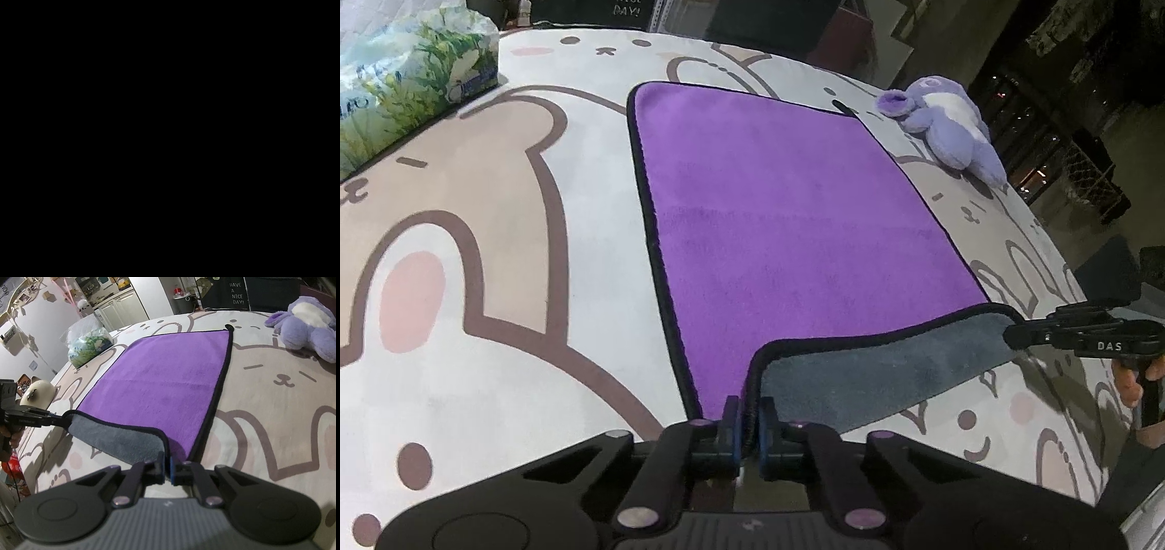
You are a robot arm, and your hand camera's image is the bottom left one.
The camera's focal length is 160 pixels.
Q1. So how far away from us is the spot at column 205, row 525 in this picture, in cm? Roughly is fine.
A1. 4 cm.

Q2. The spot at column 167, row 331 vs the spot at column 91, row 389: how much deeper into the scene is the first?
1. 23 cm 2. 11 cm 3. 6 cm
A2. 3

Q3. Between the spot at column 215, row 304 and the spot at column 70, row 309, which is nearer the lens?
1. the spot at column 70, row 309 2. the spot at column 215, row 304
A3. 1

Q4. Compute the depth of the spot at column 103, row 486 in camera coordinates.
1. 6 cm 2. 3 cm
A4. 1

